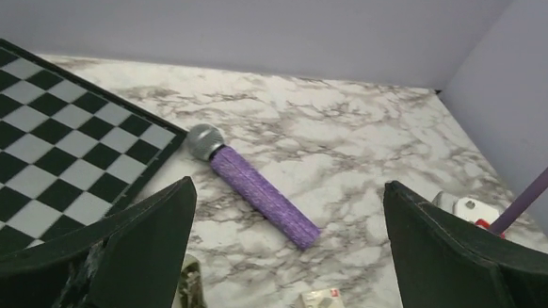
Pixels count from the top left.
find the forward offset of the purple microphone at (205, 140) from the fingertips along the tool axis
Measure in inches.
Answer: Around 10 inches
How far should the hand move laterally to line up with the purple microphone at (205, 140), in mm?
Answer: 134 millimetres to the left
